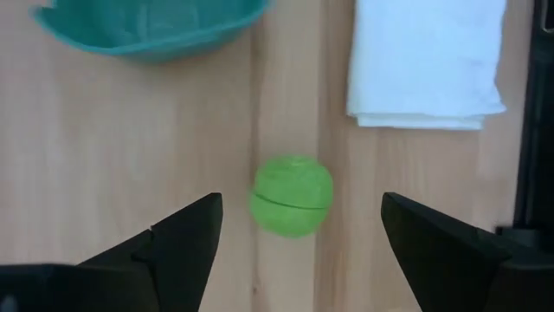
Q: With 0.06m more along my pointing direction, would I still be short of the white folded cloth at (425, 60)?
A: yes
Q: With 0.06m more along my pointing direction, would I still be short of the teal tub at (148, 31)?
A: yes
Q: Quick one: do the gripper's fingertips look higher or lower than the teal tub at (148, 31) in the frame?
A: lower
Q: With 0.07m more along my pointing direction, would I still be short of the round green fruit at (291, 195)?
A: no
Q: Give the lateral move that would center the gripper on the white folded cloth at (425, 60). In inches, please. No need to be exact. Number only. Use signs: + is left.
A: -4
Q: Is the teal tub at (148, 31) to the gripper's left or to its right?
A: left
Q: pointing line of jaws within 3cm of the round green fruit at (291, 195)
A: yes
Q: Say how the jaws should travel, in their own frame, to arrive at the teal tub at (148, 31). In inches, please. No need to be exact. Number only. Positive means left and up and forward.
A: (3, 3, 3)
